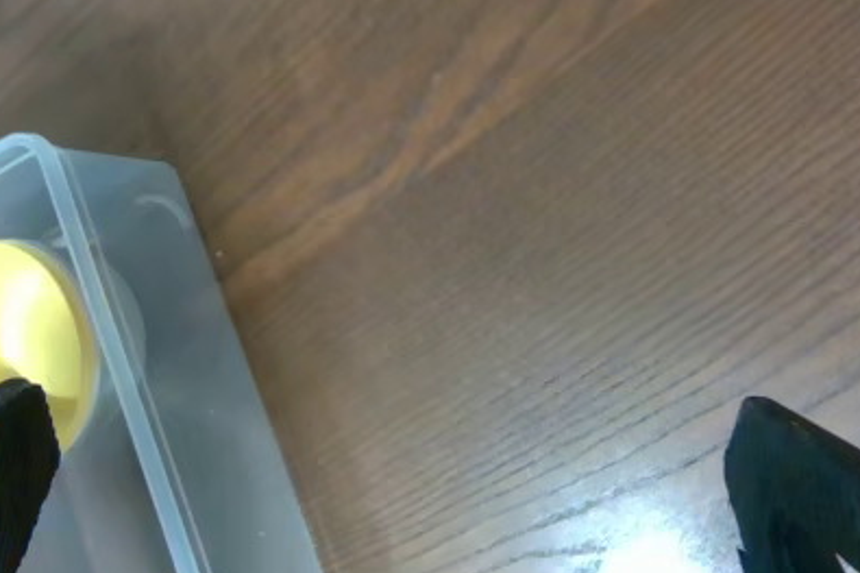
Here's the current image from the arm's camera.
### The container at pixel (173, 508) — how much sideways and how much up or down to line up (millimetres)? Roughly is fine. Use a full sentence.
The alignment correction needed for the container in the tool frame is 81 mm left and 154 mm down.

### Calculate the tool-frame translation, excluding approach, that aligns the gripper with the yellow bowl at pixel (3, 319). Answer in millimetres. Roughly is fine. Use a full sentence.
The in-plane displacement from the gripper axis to the yellow bowl at pixel (3, 319) amounts to 194 mm left and 138 mm down.

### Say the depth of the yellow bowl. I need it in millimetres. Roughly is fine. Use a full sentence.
From where the picture was taken, the yellow bowl is about 358 mm away.

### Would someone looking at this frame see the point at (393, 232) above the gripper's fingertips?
Yes.

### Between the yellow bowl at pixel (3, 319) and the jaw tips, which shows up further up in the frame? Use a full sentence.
In the frame, the yellow bowl at pixel (3, 319) appears further up.

